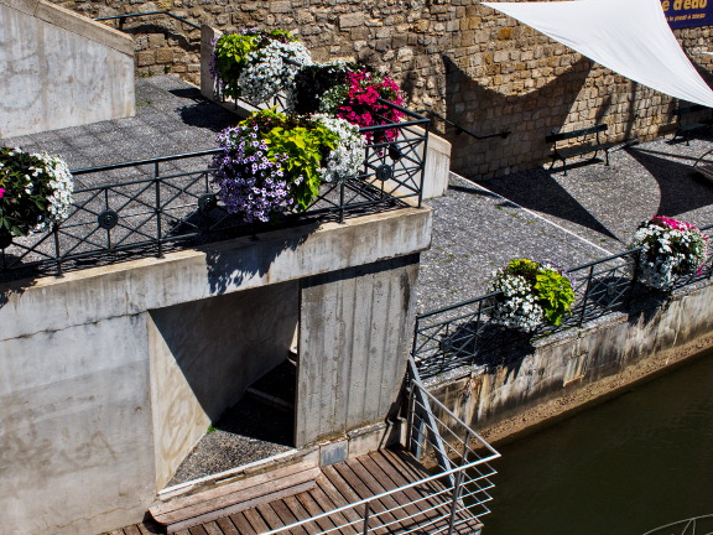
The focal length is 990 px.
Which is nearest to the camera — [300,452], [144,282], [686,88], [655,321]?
[144,282]

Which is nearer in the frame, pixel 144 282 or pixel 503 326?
pixel 144 282

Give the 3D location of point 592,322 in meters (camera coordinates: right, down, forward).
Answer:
(2.93, 0.69, 12.42)

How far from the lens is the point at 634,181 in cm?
1782

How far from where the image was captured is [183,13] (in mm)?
13767

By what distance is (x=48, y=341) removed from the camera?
7.92m

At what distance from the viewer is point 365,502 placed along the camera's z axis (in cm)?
849

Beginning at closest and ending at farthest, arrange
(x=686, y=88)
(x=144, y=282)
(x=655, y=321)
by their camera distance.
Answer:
(x=144, y=282), (x=655, y=321), (x=686, y=88)

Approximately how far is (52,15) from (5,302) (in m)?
4.65

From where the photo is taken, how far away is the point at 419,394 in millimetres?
10346

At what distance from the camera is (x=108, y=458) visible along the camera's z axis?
28.7 ft

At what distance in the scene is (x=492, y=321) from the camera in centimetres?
1135

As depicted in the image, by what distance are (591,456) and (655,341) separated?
2189mm

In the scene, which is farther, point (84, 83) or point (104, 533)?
point (84, 83)

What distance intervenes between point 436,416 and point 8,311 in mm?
5092

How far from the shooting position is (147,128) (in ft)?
38.0

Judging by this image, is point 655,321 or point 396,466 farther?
point 655,321

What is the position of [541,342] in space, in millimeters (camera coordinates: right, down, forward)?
(2189, 889, 11783)

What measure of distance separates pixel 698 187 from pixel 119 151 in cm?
1119

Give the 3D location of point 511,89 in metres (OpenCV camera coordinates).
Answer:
(2.67, -3.05, 17.24)

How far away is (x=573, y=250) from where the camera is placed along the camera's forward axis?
1423 centimetres

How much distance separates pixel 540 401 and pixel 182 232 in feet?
17.7

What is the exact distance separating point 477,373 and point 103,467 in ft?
14.4
